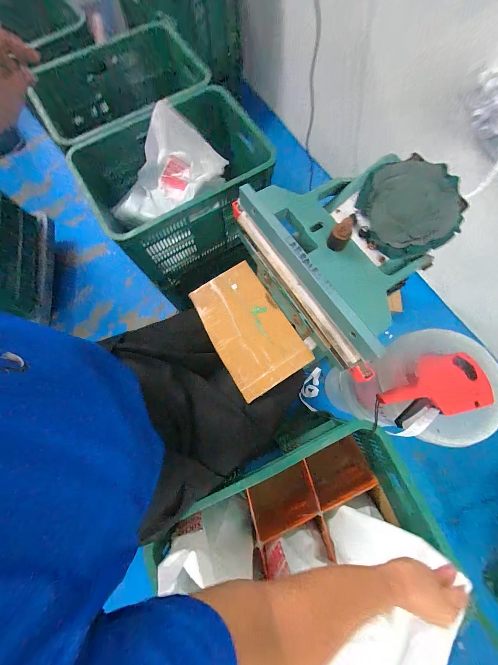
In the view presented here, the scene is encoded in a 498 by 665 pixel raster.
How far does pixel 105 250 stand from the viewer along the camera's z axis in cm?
115.6

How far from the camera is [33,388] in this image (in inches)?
7.72

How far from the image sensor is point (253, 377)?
49.7 cm

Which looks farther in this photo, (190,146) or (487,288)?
(487,288)

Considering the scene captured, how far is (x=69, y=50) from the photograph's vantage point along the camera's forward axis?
3.371 feet

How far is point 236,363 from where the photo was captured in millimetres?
502

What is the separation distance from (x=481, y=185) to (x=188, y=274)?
0.879 metres

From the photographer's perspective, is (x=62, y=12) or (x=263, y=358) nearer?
(x=263, y=358)

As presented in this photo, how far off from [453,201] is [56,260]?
1.485 m

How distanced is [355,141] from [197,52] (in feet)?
2.500

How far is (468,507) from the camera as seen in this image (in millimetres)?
994

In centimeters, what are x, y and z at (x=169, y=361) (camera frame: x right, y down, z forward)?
(-15.9, 5.8, 46.6)

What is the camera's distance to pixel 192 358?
0.497 meters

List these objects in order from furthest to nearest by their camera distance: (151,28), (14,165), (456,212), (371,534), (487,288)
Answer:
1. (14,165)
2. (487,288)
3. (151,28)
4. (371,534)
5. (456,212)

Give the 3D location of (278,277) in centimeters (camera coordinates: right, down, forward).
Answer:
(5.8, -10.7, 45.7)

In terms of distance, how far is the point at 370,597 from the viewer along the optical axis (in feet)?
0.968

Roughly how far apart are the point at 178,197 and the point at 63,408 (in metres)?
0.836

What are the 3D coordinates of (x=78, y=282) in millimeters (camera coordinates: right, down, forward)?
(-860, -252, 1175)

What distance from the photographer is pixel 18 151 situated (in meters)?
1.201

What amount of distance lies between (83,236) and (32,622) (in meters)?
1.631

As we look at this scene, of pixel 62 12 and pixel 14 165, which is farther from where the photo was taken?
pixel 14 165

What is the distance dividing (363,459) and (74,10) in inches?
74.75

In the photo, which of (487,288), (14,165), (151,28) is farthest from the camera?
(14,165)
